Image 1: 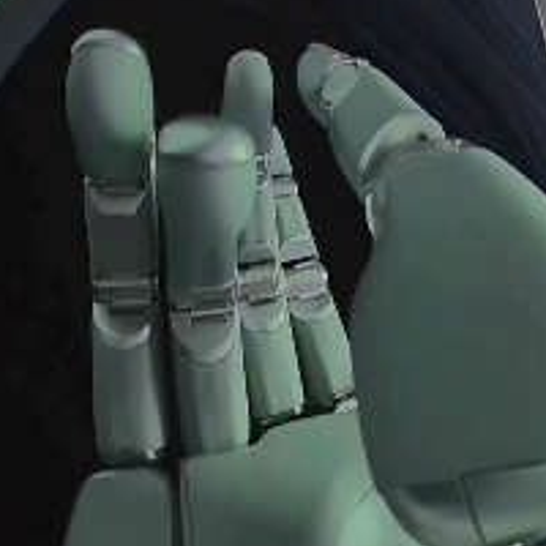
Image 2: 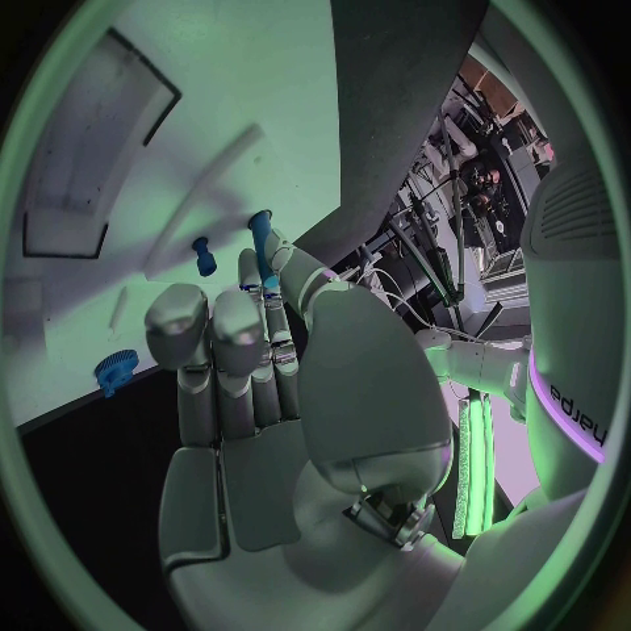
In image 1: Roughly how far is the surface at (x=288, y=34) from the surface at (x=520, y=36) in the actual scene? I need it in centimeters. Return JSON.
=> {"answer_cm": 163.7}
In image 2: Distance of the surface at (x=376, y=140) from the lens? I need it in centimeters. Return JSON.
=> {"answer_cm": 13.8}
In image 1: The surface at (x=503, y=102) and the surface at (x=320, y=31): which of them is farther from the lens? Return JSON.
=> {"answer": "surface at (x=503, y=102)"}
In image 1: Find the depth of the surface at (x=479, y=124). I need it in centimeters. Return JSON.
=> {"answer_cm": 118.7}
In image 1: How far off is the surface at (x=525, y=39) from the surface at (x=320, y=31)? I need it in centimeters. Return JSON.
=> {"answer_cm": 159.5}
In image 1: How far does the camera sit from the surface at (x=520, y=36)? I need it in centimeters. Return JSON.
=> {"answer_cm": 157.7}
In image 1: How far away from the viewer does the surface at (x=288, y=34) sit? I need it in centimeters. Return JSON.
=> {"answer_cm": 89.1}
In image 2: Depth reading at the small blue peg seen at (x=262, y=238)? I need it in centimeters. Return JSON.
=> {"answer_cm": 12.4}
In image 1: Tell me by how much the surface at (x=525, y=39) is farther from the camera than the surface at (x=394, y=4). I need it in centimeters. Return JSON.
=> {"answer_cm": 50.4}
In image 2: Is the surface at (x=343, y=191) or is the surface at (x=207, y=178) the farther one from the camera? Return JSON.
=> {"answer": "surface at (x=343, y=191)"}
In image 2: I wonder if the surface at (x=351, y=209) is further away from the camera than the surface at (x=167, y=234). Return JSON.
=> {"answer": true}
